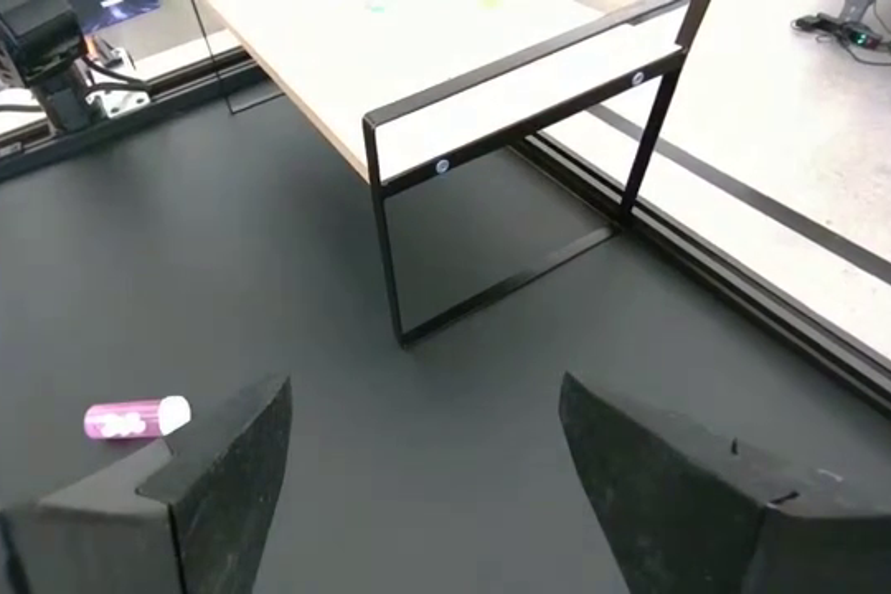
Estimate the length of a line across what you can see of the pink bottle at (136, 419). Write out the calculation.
Actual size: about 6.9 cm
Opposite edges: (84, 425), (191, 413)
Size in pixels = sqrt((191 - 84)^2 + (425 - 413)^2) = 108 px
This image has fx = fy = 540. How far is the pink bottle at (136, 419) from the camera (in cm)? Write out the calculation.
Depth = focal length * actual size / size in pixels = 540 * 6.9 / 108 = 34.5 cm
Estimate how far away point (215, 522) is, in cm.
6.8
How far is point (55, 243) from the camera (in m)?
0.502
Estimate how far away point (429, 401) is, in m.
0.345
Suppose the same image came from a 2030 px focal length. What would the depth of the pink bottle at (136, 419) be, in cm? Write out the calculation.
Depth = focal length * actual size / size in pixels = 2030 * 6.9 / 108 = 129.7 cm
